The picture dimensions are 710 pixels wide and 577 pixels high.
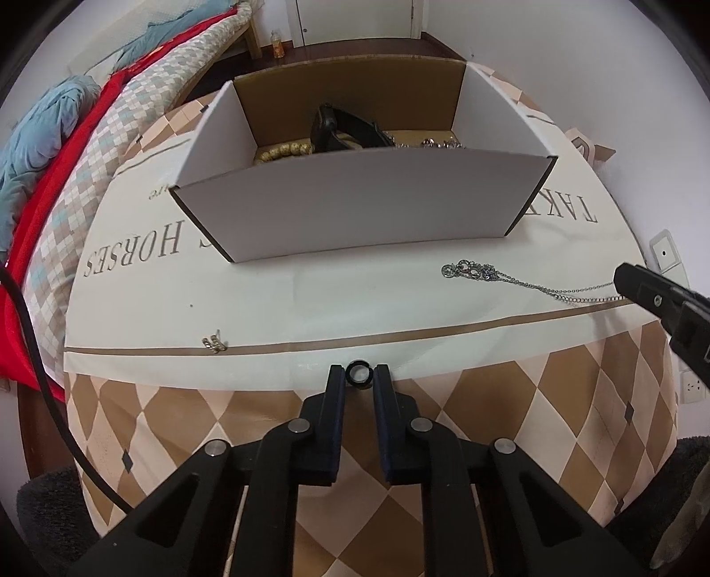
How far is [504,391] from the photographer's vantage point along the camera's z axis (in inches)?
4.89

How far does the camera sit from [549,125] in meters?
0.21

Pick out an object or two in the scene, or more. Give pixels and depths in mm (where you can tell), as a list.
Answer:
- checkered cloth [510,400]: 122 mm
- small black ring [358,374]
- open white cardboard box [355,209]: 123 mm
- small gold earring [214,344]: 140 mm
- black bracelet [342,127]

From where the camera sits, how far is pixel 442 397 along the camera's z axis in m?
0.13

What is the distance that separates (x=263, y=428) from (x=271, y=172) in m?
0.12

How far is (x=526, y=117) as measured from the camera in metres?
0.10

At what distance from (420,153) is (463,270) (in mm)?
78

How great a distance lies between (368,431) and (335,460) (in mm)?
55

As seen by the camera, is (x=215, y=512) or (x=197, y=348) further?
(x=197, y=348)

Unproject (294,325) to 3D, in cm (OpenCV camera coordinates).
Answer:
(-3.3, 1.3, 14.2)

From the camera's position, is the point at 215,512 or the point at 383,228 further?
the point at 383,228

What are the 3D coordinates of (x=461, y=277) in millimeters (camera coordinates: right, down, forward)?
(59, -13, 147)

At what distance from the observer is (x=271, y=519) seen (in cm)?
4.4

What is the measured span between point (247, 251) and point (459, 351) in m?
0.13

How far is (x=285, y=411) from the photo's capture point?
12.7 cm

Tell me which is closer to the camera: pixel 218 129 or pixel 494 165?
pixel 494 165

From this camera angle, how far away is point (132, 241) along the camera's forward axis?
0.567 ft

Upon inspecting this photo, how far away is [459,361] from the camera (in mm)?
131
